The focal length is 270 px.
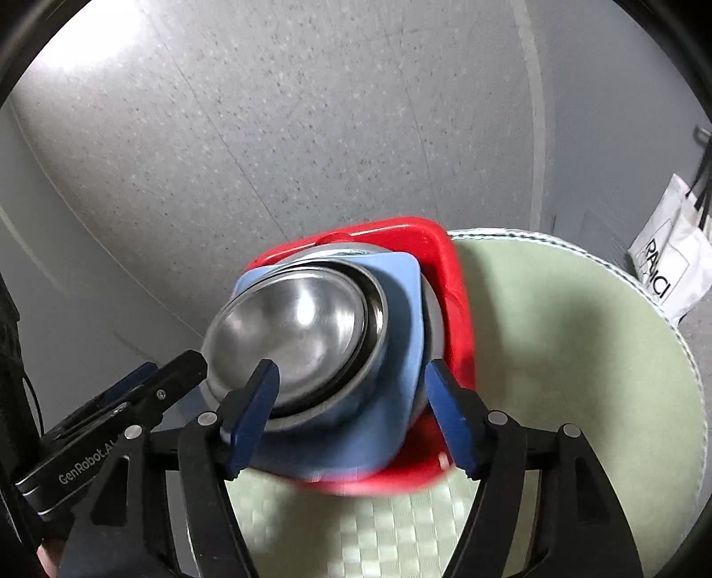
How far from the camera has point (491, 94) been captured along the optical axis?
0.698 metres

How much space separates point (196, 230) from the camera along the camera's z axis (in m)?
0.887

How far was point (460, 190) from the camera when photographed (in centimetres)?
99.7

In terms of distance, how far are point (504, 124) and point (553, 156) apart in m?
0.291

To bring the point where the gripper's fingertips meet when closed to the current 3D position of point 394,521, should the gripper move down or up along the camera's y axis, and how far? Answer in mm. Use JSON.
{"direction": "down", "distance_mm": 138}

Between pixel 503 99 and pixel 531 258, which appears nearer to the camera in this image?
pixel 531 258

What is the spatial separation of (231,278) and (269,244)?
243mm

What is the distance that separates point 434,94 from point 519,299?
2.700 feet

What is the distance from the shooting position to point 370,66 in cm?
61.3

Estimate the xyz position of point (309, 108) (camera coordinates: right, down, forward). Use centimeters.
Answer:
(-11.8, -55.6, 68.5)

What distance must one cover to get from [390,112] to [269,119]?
38.3 centimetres

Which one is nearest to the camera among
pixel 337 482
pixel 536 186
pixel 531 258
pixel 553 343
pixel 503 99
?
pixel 337 482

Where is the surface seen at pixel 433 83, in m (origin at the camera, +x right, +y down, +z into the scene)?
(0.277, -0.684, 0.670)

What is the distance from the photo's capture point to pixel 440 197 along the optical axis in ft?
3.314

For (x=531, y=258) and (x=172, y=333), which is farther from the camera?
(x=172, y=333)

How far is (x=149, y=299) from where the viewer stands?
101.6cm

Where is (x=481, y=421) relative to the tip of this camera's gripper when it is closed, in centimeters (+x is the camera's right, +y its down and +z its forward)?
(4.2, 0.5, -5.6)

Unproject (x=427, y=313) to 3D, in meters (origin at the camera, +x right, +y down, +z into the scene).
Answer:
(0.050, 0.014, 0.170)

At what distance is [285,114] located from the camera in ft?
2.239

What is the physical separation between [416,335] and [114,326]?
1.176 metres

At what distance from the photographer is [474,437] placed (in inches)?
2.68

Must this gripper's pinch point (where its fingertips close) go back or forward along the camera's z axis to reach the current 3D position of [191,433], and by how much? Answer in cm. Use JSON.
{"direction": "back", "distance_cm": 6.5}

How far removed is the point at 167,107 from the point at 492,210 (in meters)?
1.352

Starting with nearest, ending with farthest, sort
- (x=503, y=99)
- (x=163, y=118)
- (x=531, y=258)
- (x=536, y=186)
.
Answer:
(x=531, y=258) → (x=163, y=118) → (x=503, y=99) → (x=536, y=186)

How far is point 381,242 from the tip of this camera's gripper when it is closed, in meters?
0.148

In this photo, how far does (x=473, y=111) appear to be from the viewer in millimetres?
750

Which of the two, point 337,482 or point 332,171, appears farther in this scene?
point 332,171
